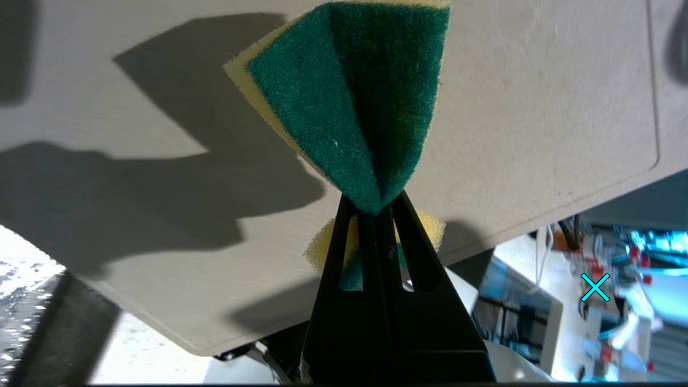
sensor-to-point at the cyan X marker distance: 124 centimeters
